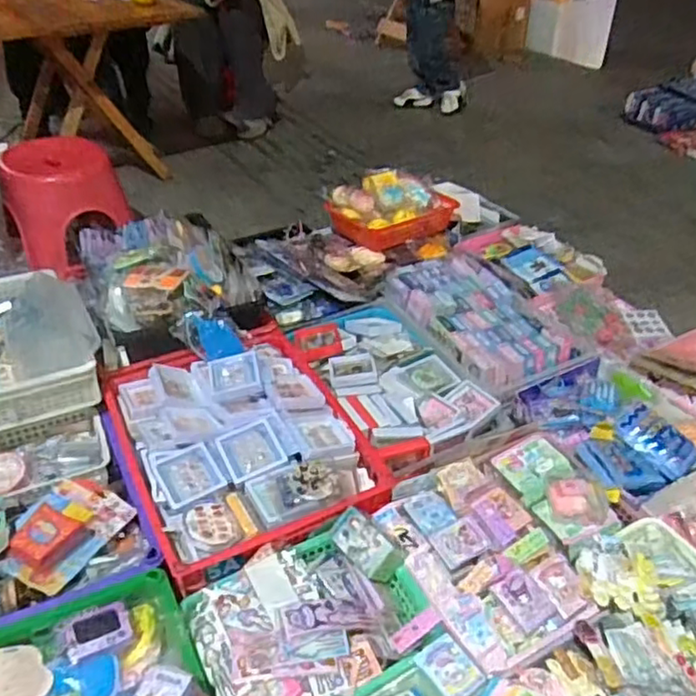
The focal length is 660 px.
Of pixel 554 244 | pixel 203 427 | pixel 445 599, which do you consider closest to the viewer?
pixel 445 599

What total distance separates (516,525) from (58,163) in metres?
1.320

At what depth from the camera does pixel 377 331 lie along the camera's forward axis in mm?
1357

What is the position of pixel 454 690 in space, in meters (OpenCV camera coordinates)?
(0.128, 0.411, 0.795)

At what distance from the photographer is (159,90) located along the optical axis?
247.2 centimetres

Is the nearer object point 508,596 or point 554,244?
point 508,596

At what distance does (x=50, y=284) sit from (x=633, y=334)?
1.175 m

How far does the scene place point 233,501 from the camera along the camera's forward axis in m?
0.958

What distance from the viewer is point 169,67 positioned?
2465mm

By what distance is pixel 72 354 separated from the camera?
44.81 inches

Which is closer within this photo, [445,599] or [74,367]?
[445,599]

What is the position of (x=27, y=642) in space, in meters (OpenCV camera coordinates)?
(-0.400, 0.366, 0.824)

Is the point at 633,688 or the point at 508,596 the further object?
the point at 508,596

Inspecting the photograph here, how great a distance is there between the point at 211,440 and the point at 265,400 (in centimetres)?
13.1

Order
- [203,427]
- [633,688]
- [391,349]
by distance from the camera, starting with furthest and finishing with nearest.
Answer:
[391,349], [203,427], [633,688]

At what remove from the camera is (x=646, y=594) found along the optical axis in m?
0.882

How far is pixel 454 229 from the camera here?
5.667ft

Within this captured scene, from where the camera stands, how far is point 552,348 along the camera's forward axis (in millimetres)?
1325

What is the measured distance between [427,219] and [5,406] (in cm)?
104.5

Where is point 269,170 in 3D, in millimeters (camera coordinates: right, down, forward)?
(-263, -597, 2229)

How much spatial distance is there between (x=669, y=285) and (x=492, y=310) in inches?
21.37

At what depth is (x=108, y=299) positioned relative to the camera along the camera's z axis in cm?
120.1

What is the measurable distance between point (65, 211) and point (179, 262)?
43.5cm
